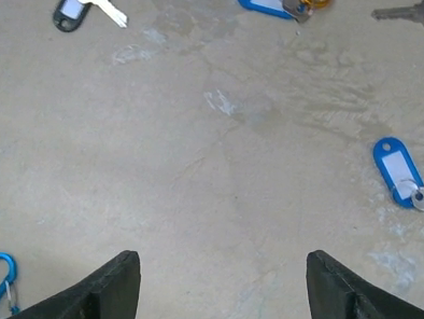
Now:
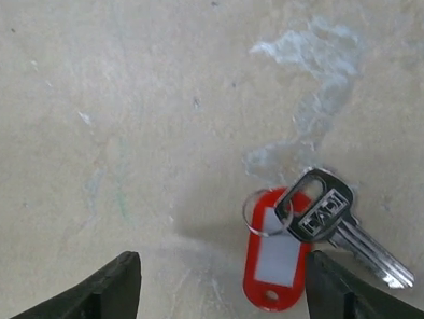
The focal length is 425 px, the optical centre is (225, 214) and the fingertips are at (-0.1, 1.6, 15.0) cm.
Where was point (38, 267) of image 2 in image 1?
out of view
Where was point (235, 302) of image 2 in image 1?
out of view
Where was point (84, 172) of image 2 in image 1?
[243, 285]
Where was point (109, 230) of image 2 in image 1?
out of view
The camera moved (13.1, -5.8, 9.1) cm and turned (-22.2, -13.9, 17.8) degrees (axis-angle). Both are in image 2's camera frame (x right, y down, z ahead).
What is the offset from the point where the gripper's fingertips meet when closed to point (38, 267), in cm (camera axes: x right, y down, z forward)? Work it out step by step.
Match in image 1: out of view, so can't triangulate
Depth ≈ 19.5 cm
Right of the camera = (x - centre x) × depth / focal length = (38 - 225) × 19.5 / 425 = -8.6 cm
Down from the camera = (y - centre y) × depth / focal length = (267 - 214) × 19.5 / 425 = 2.4 cm
Offset = (right, down, depth) - fingertips = (-8.6, 2.4, 19.5) - (-0.1, 1.6, 15.0) = (-8.5, 0.8, 4.5) cm
Between the fingers? no
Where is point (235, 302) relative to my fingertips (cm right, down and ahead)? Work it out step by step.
Match in image 1: out of view, so can't triangulate
Depth ≈ 16.9 cm
Right of the camera = (x - centre x) × depth / focal length = (235 - 225) × 16.9 / 425 = 0.4 cm
Down from the camera = (y - centre y) × depth / focal length = (302 - 214) × 16.9 / 425 = 3.5 cm
Offset = (right, down, depth) - fingertips = (0.4, 3.5, 16.9) - (-0.1, 1.6, 15.0) = (0.5, 1.9, 1.9) cm
Between the fingers? no
